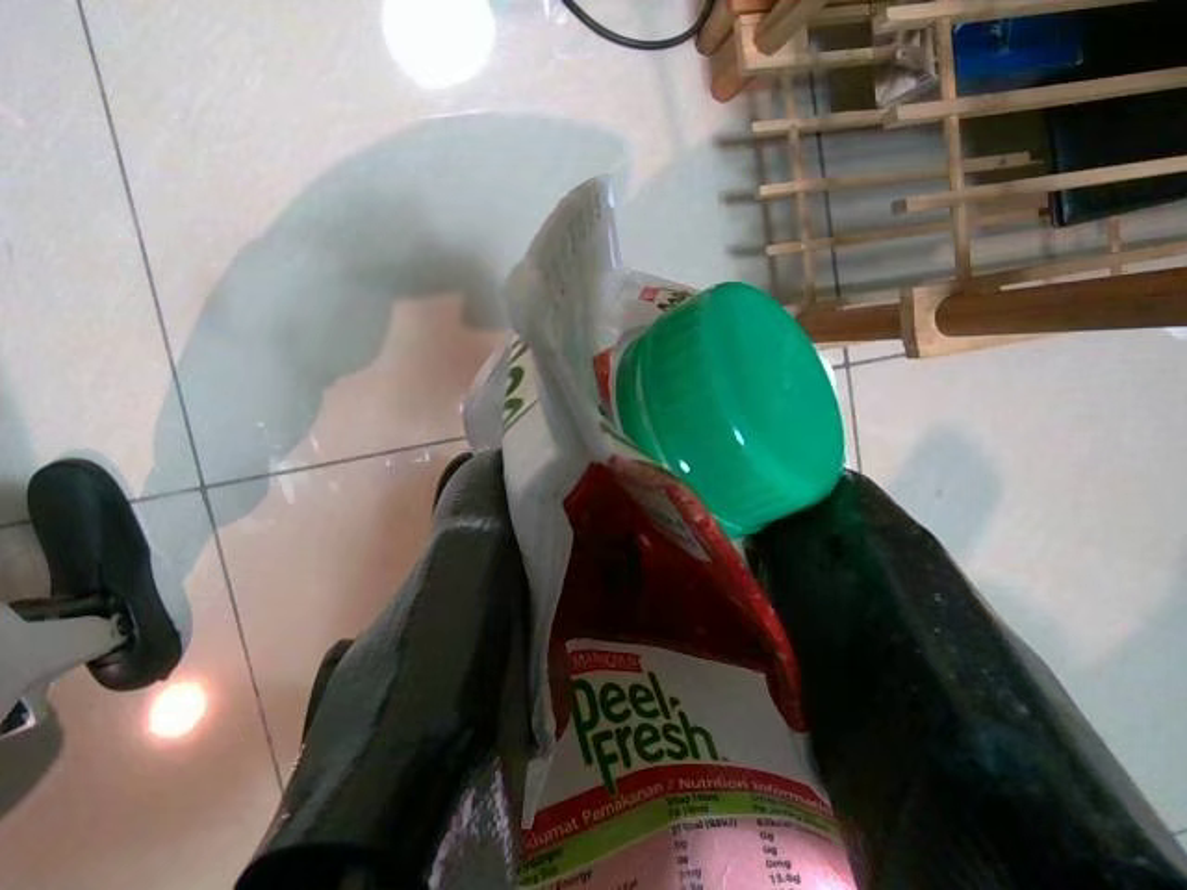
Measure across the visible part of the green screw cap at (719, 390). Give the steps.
Actual size ≈ 2.5 cm
Opposite edges: (667, 312), (800, 511)
Size in the image = sqrt((800 - 667)^2 + (511 - 312)^2) = 239 px
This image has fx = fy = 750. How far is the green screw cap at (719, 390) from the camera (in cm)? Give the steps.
Distance = focal length * actual size / size in the image = 750 * 2.5 / 239 = 7.8 cm
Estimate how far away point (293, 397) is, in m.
0.622
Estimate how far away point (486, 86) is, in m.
0.601
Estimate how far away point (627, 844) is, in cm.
8.9
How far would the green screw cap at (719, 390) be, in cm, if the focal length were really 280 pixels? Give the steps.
Distance = focal length * actual size / size in the image = 280 * 2.5 / 239 = 2.9 cm
